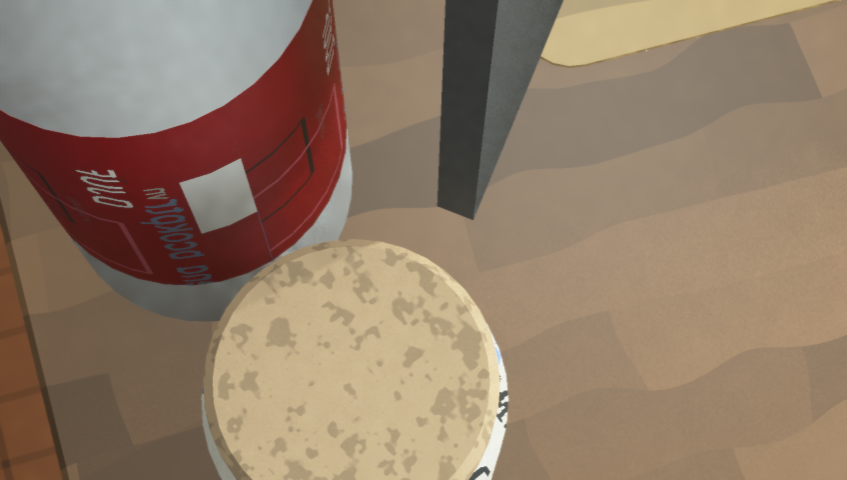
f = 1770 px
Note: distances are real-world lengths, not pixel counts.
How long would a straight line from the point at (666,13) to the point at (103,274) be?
16.6cm.
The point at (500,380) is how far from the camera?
35.1cm.
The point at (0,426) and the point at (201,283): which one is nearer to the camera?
The point at (201,283).
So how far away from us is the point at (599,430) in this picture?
45.1cm.
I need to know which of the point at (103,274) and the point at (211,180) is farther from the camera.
The point at (103,274).
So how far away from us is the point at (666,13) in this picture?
47.9cm.
